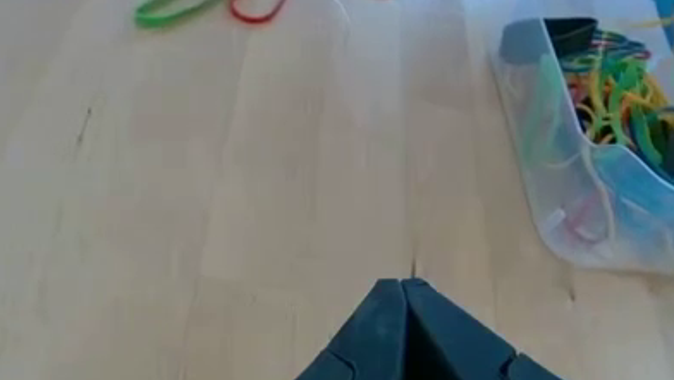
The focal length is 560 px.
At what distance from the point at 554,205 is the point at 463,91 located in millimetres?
91

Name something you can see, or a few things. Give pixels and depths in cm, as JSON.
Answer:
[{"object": "bin", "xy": [635, 220], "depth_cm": 26.7}]

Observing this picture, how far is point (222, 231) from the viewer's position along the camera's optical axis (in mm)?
250

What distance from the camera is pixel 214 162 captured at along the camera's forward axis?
0.27 meters

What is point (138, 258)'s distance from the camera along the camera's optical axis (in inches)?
9.14

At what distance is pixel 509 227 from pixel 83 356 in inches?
8.38

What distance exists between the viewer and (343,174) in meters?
0.29

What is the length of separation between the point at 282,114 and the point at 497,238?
0.13 metres

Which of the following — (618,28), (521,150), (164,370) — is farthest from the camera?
(618,28)

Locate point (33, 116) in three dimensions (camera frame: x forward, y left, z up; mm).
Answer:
(256, 141, 34)

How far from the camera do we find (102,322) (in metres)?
0.21

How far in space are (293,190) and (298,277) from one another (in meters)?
0.05

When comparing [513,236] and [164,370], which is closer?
[164,370]

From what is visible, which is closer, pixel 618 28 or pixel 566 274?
pixel 566 274

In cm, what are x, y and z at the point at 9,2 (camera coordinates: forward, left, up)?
(29.0, 17.1, 9.8)

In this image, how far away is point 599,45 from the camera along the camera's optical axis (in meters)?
0.36

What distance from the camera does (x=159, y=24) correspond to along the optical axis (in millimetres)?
310

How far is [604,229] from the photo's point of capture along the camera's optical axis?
0.950 feet
